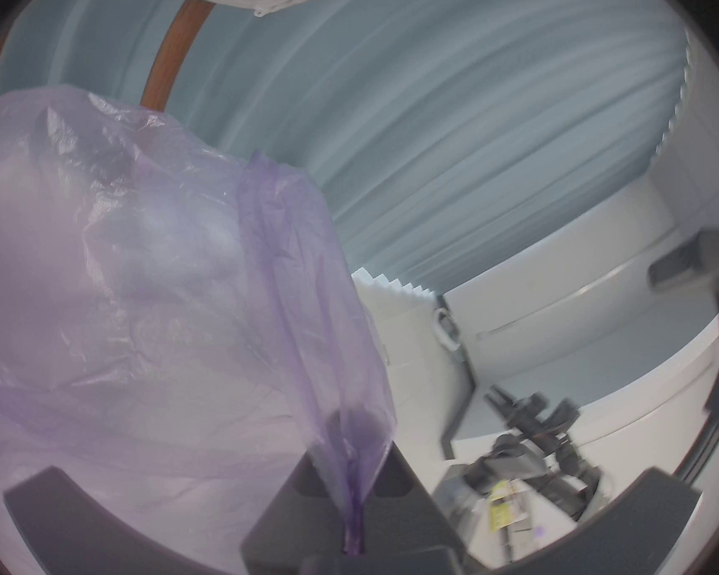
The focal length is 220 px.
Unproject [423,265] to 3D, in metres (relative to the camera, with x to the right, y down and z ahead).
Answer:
(0.421, -0.148, 1.407)

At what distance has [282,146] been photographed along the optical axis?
1.603 feet

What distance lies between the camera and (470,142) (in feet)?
2.006

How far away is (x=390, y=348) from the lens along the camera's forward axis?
1181mm

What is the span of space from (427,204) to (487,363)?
186.5cm

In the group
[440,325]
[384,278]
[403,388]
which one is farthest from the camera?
[440,325]

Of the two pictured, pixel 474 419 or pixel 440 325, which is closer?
pixel 474 419

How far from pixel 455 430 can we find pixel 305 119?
1.727 metres

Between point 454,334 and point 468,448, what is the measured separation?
3.618 ft

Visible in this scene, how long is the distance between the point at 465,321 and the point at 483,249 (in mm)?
943

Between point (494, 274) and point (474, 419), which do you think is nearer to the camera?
point (474, 419)

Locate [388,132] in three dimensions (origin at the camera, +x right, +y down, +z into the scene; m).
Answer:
(0.089, -0.450, 0.554)

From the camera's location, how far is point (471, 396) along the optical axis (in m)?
1.736

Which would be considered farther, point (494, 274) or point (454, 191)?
point (494, 274)

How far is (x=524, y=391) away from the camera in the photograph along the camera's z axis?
1.352 m

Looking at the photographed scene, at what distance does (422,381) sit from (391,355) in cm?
34.0

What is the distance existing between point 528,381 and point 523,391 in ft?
0.740

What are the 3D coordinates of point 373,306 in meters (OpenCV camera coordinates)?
(0.082, 0.111, 1.243)

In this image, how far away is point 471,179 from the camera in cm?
78.6

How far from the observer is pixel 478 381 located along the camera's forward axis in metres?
1.989

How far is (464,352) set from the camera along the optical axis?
2.040 m

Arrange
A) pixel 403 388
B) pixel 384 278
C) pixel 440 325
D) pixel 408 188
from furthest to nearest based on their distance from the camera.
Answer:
1. pixel 440 325
2. pixel 384 278
3. pixel 403 388
4. pixel 408 188

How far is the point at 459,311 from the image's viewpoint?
7.111 ft
